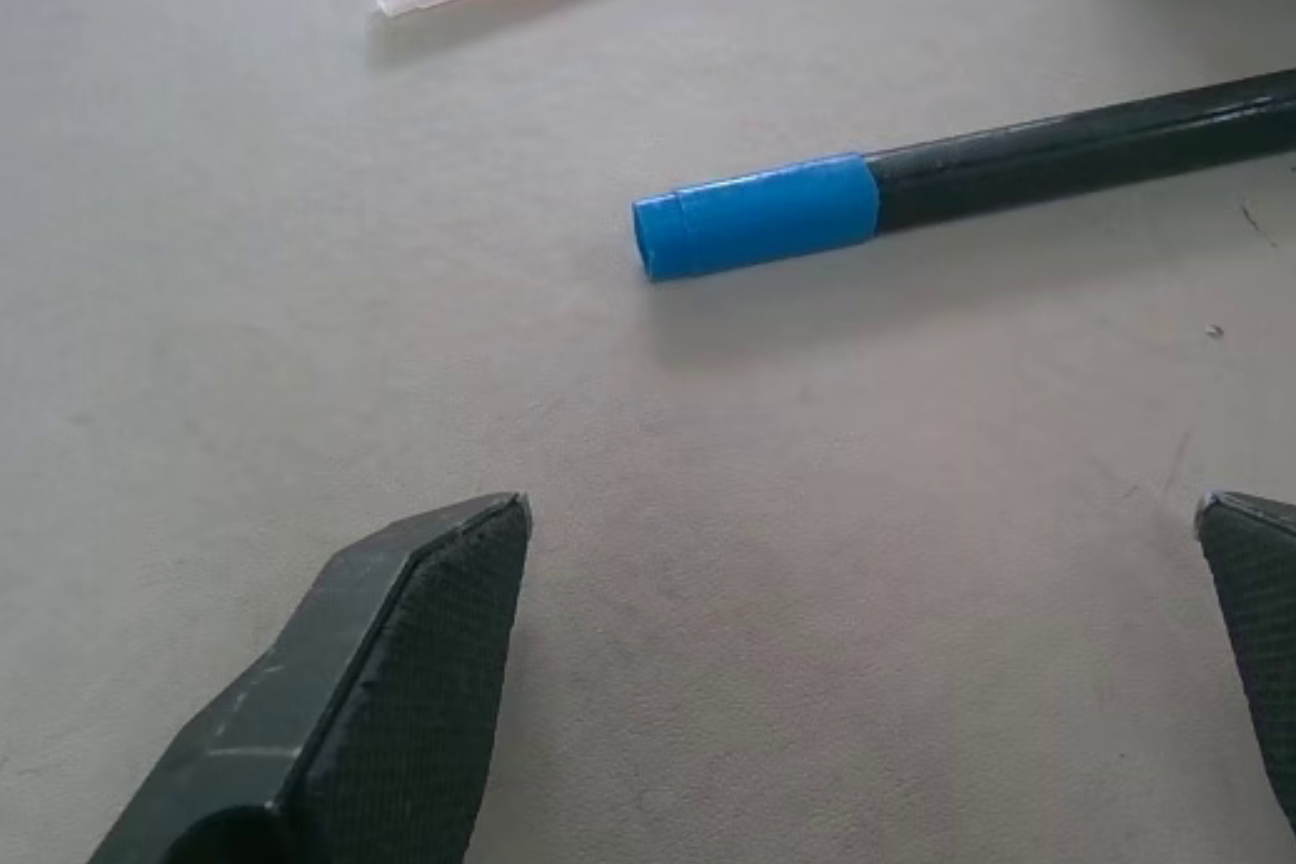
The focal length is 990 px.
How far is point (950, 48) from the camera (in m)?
0.159
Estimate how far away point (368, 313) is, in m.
0.126
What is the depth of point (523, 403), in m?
0.119
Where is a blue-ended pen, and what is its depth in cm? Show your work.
Pixel: (827, 203)
Opposite edges: (1083, 114), (1097, 187)
Size in the image = sqrt((1097 - 1083)**2 + (187 - 114)**2) = 74 px
Real size ~ 1.0 cm
Depth = focal length * real size / size in the image = 990 * 1.0 / 74 = 13.4 cm
